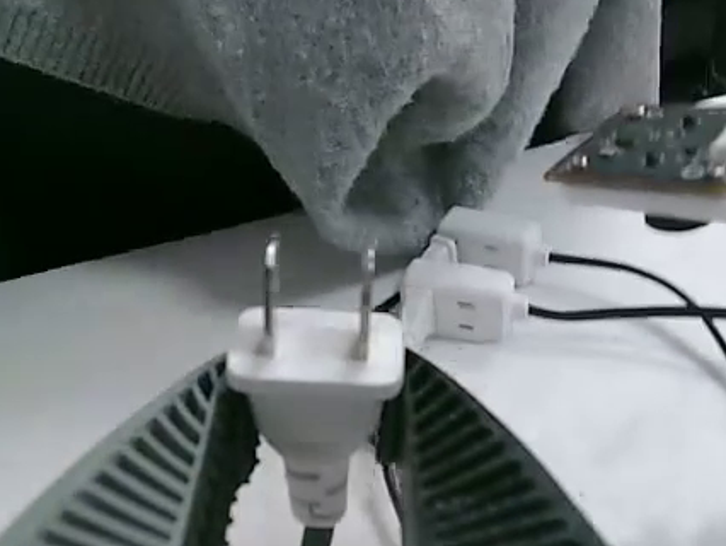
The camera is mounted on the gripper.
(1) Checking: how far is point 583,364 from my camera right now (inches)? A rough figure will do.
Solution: 13 inches from the camera.
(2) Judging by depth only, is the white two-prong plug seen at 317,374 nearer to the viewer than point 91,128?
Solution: yes
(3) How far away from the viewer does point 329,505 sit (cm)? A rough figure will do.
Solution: Looks like 14 centimetres.
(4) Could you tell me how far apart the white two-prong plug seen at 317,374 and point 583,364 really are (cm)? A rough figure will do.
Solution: 24 centimetres
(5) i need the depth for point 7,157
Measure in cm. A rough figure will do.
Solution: Roughly 47 centimetres from the viewpoint.
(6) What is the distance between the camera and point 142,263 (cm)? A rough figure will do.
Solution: Somewhere near 43 centimetres.
